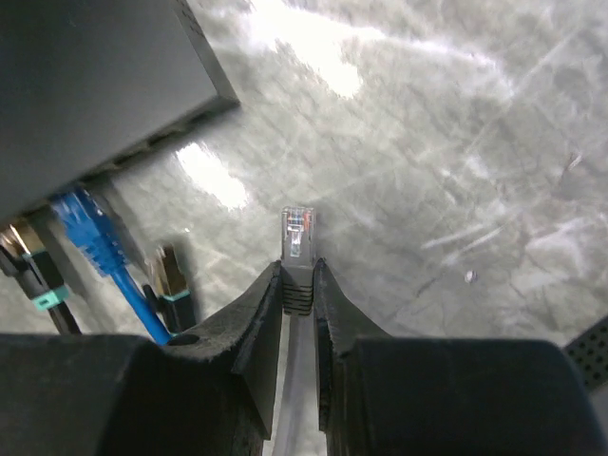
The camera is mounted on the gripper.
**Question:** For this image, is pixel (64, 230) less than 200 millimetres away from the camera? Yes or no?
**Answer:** yes

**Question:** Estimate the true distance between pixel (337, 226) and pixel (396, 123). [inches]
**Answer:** approx. 1.7 inches

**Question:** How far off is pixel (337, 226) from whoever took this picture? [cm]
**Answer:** approx. 14.7 centimetres

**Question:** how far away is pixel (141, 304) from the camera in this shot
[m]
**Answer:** approx. 0.144 metres

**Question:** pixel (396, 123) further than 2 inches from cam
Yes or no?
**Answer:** yes

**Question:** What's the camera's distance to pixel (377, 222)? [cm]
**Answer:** approx. 14.6 centimetres

